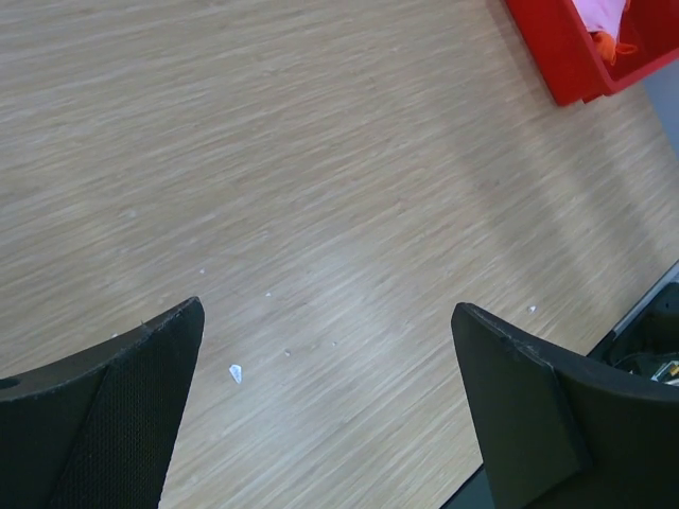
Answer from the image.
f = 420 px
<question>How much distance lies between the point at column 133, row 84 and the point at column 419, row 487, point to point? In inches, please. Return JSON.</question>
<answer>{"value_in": 17.7}</answer>
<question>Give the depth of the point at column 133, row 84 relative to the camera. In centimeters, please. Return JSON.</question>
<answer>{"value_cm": 35.1}</answer>
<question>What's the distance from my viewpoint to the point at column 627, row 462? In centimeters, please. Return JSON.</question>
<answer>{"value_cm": 6.3}</answer>
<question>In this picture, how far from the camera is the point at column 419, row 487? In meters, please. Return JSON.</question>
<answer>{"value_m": 0.398}</answer>
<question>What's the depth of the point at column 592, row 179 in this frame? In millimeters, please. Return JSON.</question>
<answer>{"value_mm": 576}</answer>
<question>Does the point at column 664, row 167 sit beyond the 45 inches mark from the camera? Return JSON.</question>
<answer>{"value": false}</answer>
